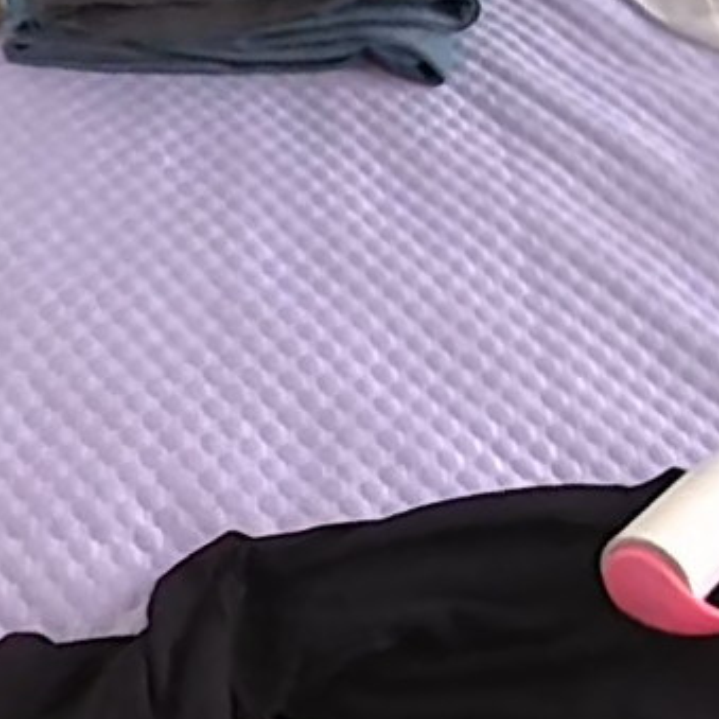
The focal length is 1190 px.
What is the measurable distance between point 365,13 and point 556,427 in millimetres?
373

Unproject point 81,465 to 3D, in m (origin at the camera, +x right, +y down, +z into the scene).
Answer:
(-0.153, 0.058, 0.639)

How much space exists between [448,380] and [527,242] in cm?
13.7

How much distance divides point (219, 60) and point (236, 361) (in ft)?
0.921

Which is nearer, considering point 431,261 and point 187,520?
point 187,520

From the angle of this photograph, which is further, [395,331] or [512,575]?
[395,331]

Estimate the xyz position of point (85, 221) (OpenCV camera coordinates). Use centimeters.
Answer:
(-17.8, -8.9, 76.3)

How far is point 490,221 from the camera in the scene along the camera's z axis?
0.821 metres

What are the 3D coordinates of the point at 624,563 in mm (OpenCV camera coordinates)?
(128, 100, 590)

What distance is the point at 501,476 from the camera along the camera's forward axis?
682mm

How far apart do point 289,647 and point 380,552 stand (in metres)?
0.081

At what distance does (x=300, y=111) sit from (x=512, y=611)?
43.3 cm

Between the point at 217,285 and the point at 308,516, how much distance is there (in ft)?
0.586

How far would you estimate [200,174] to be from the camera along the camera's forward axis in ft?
2.657

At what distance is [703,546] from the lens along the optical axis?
0.639 metres

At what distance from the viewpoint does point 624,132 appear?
89.2 centimetres

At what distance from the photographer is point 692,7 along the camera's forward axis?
1000mm

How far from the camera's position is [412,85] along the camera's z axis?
0.905m

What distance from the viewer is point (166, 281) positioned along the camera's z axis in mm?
741

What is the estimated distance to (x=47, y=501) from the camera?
2.037 feet

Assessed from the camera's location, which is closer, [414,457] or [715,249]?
[414,457]

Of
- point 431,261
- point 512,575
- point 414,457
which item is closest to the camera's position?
point 512,575

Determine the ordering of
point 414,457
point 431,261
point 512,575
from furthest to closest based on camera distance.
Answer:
point 431,261
point 414,457
point 512,575
